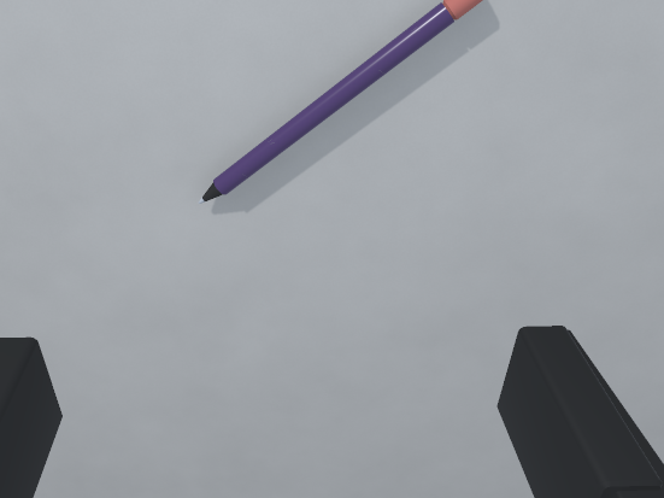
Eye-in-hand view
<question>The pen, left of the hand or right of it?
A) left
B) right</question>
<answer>B) right</answer>
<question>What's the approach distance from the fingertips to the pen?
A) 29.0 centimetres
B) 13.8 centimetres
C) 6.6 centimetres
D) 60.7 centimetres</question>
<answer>B) 13.8 centimetres</answer>
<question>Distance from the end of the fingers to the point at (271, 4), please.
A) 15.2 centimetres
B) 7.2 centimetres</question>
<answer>A) 15.2 centimetres</answer>
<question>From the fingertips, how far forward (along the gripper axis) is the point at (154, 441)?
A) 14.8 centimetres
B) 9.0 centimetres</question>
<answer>A) 14.8 centimetres</answer>
